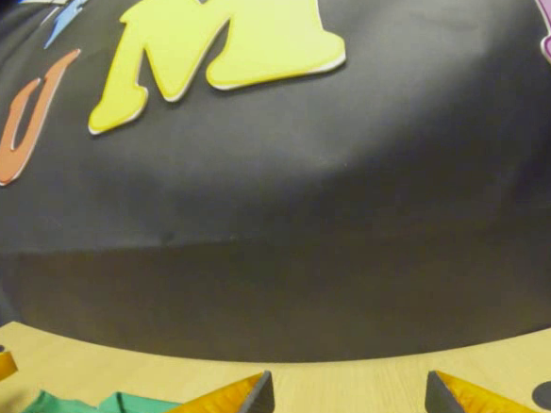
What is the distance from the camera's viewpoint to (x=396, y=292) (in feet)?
0.89

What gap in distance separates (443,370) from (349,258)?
185mm

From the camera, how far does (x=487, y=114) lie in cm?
21.4

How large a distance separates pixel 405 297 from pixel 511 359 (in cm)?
16.7

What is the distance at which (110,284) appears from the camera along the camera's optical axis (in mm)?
339

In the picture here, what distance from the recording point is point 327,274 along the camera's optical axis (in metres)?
0.28

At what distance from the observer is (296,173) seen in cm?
26.7

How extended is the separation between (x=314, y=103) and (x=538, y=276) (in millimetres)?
317

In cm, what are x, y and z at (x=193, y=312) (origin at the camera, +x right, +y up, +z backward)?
(-10.0, -13.2, -32.1)

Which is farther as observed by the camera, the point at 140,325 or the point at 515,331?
the point at 140,325

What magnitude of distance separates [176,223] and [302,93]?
18.7cm

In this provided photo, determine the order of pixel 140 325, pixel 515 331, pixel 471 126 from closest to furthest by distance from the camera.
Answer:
1. pixel 471 126
2. pixel 515 331
3. pixel 140 325

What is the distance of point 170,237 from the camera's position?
0.997 ft

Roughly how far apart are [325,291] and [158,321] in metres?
0.22

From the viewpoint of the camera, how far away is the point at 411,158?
240 millimetres

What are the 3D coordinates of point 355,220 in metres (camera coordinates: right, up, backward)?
(0.071, -0.013, -0.262)

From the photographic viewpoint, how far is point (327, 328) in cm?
29.6

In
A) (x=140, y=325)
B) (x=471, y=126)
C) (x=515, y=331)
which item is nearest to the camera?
(x=471, y=126)

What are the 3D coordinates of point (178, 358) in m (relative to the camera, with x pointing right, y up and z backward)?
(-0.149, -0.228, -0.358)

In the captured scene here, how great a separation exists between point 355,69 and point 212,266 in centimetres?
25.8

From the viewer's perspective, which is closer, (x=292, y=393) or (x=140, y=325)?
(x=292, y=393)

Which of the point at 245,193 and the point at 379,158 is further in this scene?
the point at 245,193

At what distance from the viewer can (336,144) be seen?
256mm
